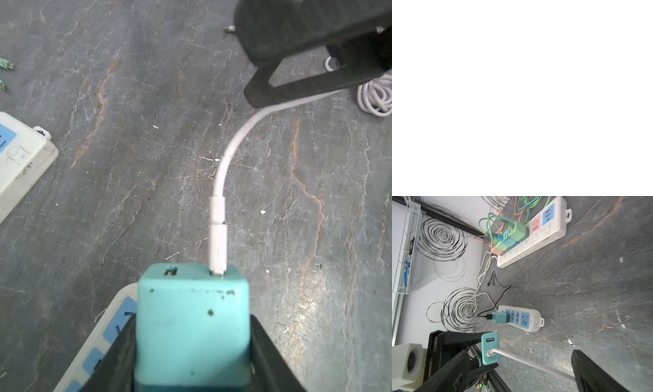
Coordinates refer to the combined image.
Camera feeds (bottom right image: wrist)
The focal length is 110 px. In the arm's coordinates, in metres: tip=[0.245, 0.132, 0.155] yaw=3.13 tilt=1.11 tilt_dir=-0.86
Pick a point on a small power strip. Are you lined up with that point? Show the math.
Small power strip: at (529, 319)
Going straight down, the gripper lands at: (590, 341)
Gap right in the image ~ -0.117 m
Gap up in the image ~ 0.037 m
Image right, in the arm's axes = (cos(yaw), sin(yaw)) = (cos(3.13), sin(3.13)) = (-1.000, 0.012)
Image up, in the arm's axes = (-sin(yaw), cos(yaw)) = (-0.012, -1.000)
Move = gap right * image right + gap up * image up = -0.117 * (-1.000, 0.012) + 0.037 * (-0.012, -1.000) = (0.117, -0.038) m
Target = tip + move = (0.245, 0.132) + (0.117, -0.038) = (0.362, 0.094) m
Length of the move = sqrt(0.117**2 + (-0.038)**2) = 0.123 m
Lined up (within 0.02 m)? 0.123 >= 0.02, so no
